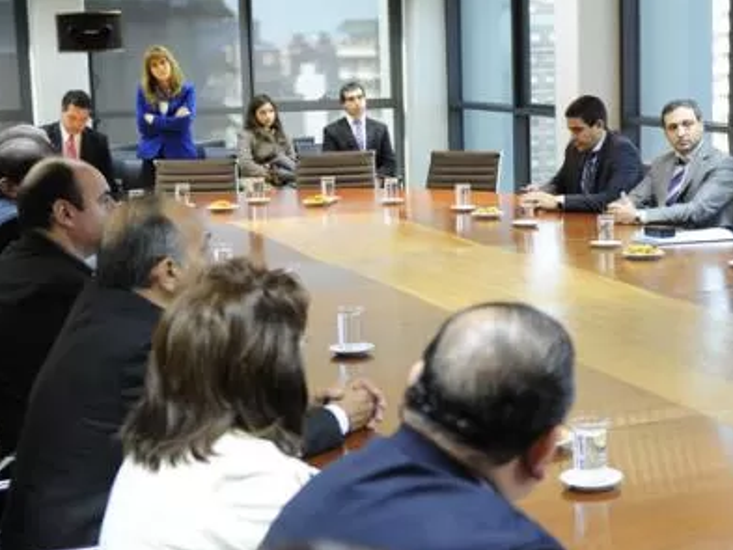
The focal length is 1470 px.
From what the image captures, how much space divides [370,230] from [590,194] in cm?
138

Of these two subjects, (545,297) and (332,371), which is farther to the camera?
(545,297)

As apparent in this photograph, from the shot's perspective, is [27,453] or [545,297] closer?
[27,453]

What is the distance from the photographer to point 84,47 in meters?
12.9

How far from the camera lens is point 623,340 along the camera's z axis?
4004 millimetres

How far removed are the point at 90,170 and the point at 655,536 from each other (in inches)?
92.1

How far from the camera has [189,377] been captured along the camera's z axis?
7.96 ft

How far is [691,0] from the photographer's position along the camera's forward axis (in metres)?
11.2

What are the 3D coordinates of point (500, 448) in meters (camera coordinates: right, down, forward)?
(0.16, 0.21, 1.79)

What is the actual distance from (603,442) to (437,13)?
13140 millimetres

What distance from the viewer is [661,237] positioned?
5824 mm

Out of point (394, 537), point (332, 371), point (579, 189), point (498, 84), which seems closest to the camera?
point (394, 537)

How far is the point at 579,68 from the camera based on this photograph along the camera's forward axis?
38.7 feet

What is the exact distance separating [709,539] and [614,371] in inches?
51.4

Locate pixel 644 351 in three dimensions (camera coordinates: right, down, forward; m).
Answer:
(0.74, 0.20, 3.84)

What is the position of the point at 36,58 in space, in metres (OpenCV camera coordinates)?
(-3.15, -2.09, 14.73)

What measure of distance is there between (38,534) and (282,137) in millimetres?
8399

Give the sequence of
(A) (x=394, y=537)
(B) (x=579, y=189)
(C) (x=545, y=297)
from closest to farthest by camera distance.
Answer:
(A) (x=394, y=537), (C) (x=545, y=297), (B) (x=579, y=189)

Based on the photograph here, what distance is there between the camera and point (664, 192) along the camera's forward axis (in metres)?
7.08

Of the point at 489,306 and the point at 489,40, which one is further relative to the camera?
the point at 489,40

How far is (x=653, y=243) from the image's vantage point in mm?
5605

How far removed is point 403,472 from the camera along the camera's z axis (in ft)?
5.76

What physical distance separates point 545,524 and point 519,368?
2.47ft
